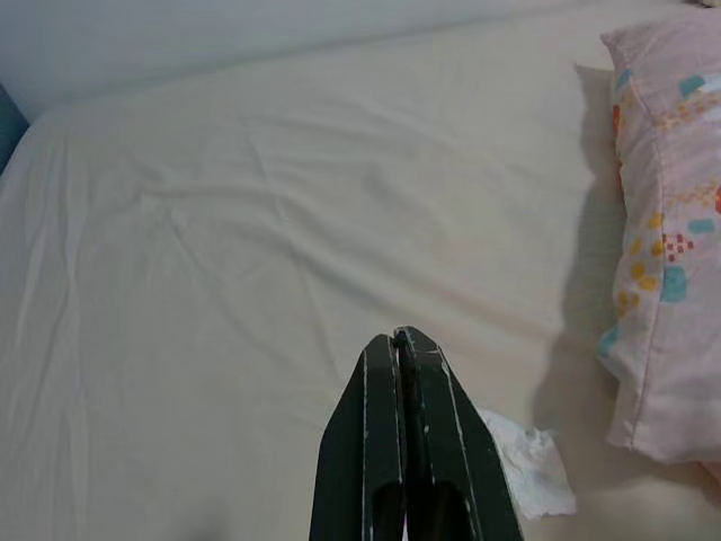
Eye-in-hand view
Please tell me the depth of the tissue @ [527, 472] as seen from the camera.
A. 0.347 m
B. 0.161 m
A
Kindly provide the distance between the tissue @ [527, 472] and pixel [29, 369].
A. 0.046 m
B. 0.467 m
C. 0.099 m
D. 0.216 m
B
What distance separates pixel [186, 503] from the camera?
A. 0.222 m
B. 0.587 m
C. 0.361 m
C
